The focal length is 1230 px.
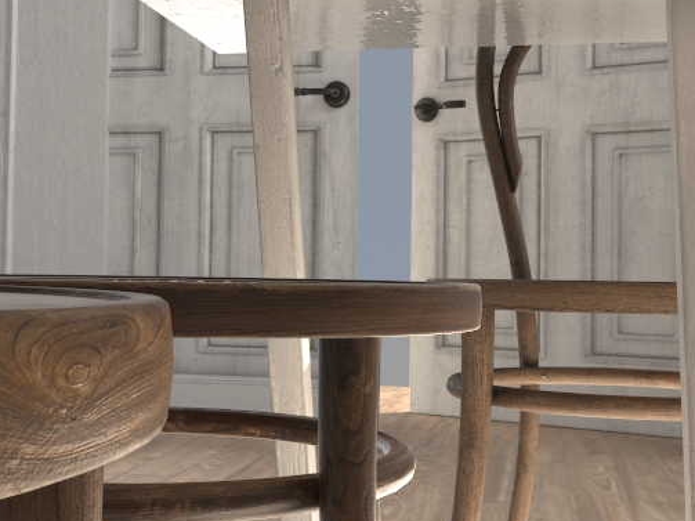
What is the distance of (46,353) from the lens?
0.20 meters

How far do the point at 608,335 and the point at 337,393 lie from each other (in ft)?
10.2

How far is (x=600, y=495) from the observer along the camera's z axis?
103 inches

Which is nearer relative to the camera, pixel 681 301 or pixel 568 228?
pixel 681 301

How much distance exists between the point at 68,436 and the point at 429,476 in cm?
264

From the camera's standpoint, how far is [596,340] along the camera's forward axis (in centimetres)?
372

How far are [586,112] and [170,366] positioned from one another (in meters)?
3.56

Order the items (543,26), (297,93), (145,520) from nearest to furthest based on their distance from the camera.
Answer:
(145,520) → (543,26) → (297,93)

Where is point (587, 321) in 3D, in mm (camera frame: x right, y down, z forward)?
(710, 179, 3724)

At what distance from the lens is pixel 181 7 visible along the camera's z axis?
1354mm

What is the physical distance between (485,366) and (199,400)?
8.17ft

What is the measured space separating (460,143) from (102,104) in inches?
45.1

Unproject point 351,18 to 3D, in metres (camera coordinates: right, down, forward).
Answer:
(0.00, -0.28, 1.42)

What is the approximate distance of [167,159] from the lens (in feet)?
12.3

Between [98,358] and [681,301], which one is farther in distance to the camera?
[681,301]

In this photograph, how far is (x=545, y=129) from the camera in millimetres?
3787

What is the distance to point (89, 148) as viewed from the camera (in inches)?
148

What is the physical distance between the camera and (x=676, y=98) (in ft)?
3.30

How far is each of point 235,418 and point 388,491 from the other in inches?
10.8

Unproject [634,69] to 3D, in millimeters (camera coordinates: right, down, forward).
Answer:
(834, -557, 3641)

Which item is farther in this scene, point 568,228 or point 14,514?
point 568,228

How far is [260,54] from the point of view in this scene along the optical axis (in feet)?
3.77

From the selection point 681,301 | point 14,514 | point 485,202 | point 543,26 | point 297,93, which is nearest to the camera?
point 14,514
